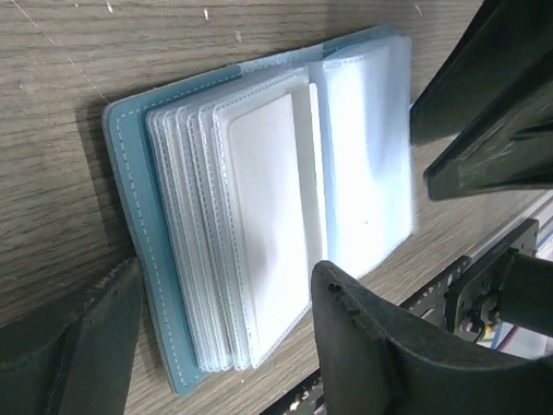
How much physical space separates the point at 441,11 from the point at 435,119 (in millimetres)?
92

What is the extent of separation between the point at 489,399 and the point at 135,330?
0.348 ft

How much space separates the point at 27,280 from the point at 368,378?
0.301ft

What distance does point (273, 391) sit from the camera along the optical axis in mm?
223

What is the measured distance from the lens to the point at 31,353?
0.07m

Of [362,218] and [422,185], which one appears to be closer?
[362,218]

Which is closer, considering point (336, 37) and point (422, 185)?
point (336, 37)

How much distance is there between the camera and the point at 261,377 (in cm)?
21.3

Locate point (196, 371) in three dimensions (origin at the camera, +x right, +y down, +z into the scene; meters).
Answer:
(-0.029, 0.059, 0.167)

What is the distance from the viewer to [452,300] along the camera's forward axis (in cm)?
37.2

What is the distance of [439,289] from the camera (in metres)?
0.36

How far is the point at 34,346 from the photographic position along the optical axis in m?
0.07

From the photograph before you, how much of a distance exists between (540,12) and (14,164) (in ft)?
0.62

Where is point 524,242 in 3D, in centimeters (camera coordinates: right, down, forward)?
(23.7, 3.4, 47.6)

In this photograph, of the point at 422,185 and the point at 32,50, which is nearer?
the point at 32,50

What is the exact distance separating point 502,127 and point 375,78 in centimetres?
5.1

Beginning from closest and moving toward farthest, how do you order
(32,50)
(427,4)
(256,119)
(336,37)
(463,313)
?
(32,50)
(256,119)
(336,37)
(427,4)
(463,313)

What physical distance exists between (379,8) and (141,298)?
0.17 meters

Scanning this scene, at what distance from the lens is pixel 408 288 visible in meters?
0.32

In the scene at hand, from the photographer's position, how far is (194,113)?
0.422 feet

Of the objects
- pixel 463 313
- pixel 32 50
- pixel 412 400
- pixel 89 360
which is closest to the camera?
pixel 412 400

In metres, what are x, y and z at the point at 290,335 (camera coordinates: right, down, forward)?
(0.006, 0.061, 0.225)

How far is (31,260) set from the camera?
122 millimetres
